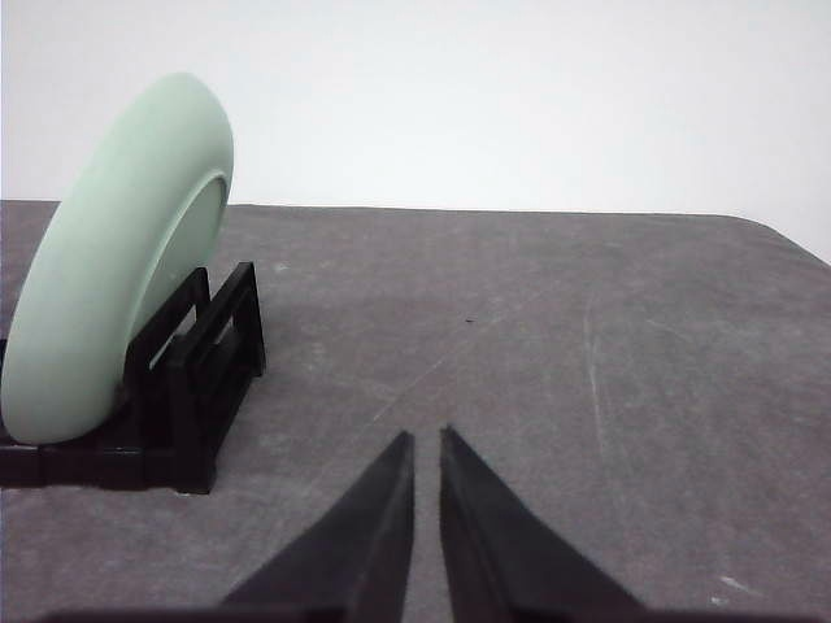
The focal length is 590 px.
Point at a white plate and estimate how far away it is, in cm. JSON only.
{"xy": [136, 223], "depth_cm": 23.0}
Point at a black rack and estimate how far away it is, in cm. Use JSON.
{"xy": [186, 382], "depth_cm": 26.9}
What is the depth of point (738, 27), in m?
0.64
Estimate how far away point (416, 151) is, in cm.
69.2
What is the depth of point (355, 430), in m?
0.34
